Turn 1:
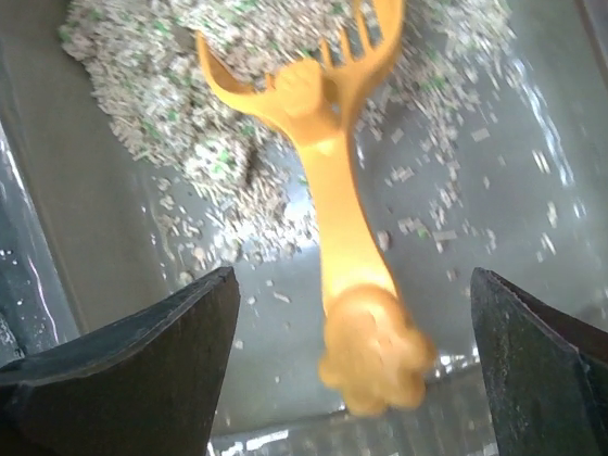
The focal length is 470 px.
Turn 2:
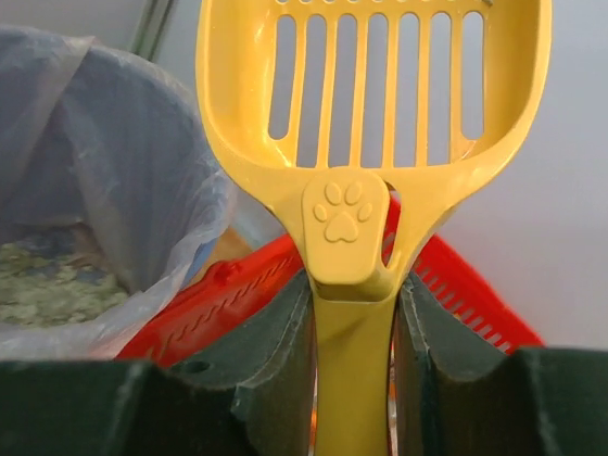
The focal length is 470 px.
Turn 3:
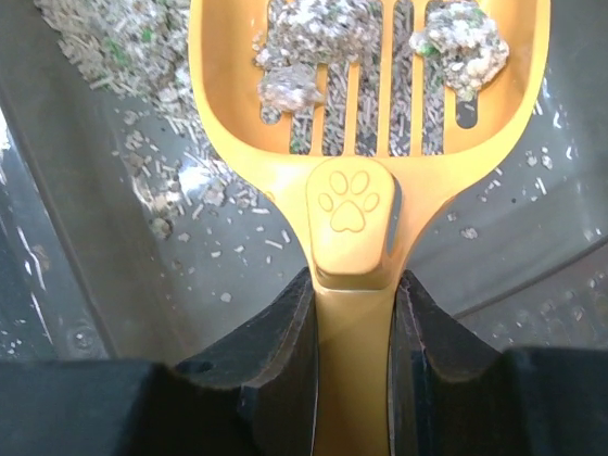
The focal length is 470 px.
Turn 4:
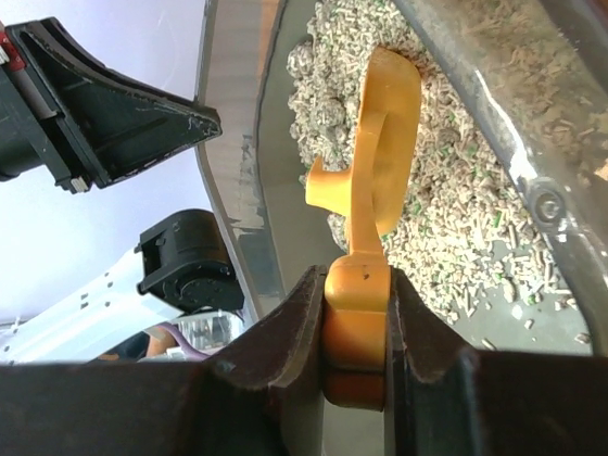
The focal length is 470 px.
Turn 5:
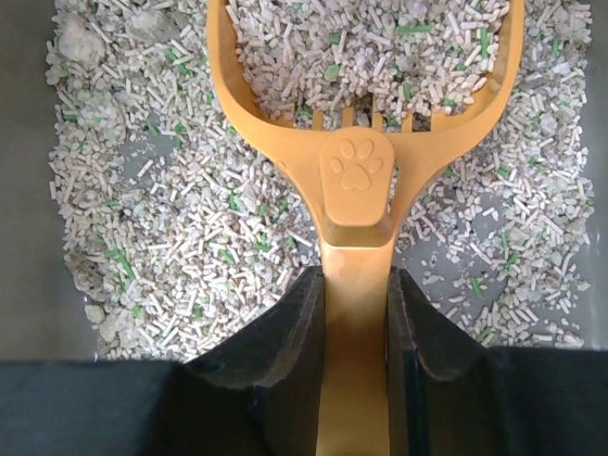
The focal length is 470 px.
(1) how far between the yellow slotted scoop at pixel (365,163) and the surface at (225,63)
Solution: around 0.064 m
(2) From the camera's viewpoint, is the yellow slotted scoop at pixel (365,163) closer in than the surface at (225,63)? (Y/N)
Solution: Y
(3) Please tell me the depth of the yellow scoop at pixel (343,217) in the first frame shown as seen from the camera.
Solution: around 0.177 m
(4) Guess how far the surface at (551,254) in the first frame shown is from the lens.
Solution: around 0.222 m
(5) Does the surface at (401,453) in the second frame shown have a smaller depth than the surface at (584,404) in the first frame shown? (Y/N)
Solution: N
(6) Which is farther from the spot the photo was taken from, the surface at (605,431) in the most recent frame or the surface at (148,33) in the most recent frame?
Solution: the surface at (148,33) in the most recent frame
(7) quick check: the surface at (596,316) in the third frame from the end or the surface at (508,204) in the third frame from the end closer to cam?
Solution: the surface at (596,316) in the third frame from the end
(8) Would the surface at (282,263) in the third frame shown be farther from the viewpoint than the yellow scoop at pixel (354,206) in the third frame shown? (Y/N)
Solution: Y
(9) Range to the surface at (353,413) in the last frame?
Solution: around 0.126 m
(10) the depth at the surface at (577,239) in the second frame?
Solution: around 0.537 m
